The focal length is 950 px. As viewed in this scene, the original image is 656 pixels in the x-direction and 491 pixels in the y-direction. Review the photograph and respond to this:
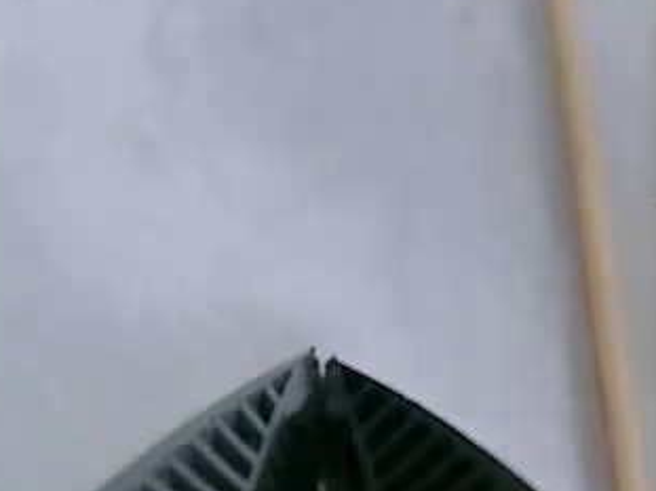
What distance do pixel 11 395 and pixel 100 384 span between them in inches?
0.55

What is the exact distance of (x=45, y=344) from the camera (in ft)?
0.484

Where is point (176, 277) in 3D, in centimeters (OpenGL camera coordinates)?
(-2.3, -0.5, -14.5)

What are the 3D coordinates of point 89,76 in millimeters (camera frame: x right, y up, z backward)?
(-38, 27, -153)

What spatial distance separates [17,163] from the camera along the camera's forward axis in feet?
0.501

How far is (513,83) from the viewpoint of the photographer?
140mm

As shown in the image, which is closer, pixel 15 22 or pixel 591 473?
pixel 591 473

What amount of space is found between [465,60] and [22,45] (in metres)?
0.071

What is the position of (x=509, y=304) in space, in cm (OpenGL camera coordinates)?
(2.6, -0.8, -13.5)

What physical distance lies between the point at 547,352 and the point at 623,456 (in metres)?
0.017

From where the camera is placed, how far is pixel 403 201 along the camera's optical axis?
5.53 inches

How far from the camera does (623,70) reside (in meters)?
0.137

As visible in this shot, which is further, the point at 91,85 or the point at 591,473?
the point at 91,85

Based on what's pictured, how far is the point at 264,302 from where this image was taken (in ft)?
0.466

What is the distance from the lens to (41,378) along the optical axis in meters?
0.147

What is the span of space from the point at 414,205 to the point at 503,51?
0.088 feet

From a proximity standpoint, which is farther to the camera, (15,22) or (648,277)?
(15,22)

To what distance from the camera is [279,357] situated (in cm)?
14.0

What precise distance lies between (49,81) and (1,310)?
37mm

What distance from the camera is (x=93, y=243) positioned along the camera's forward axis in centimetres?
14.9

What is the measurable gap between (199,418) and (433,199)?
0.159 feet
